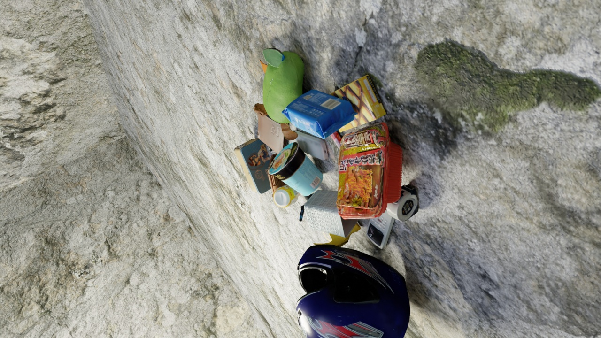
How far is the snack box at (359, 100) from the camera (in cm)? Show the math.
Opposite edges: (339, 131), (385, 109)
Actual span ≈ 10.6 cm
Span in pixels = √((385 - 339)² + (131 - 109)²) = 51 px
Focal length ≈ 430 px
Distance = focal length × actual span / span in pixels = 430 × 10.6 / 51 = 89.4 cm
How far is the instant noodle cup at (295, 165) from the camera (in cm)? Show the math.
Opposite edges: (276, 154), (321, 183)
Actual span ≈ 14.2 cm
Span in pixels = √((321 - 276)² + (183 - 154)²) = 54 px
Distance = focal length × actual span / span in pixels = 430 × 14.2 / 54 = 113.1 cm
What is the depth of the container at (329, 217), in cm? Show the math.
Opposite edges: (310, 196), (348, 235)
Actual span ≈ 13.8 cm
Span in pixels = √((348 - 310)² + (235 - 196)²) = 54 px
Distance = focal length × actual span / span in pixels = 430 × 13.8 / 54 = 109.9 cm
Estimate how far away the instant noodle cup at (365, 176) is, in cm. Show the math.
Opposite edges: (370, 125), (370, 218)
Actual span ≈ 19.0 cm
Span in pixels = 218 - 125 = 93 px
Distance = focal length × actual span / span in pixels = 430 × 19.0 / 93 = 87.8 cm
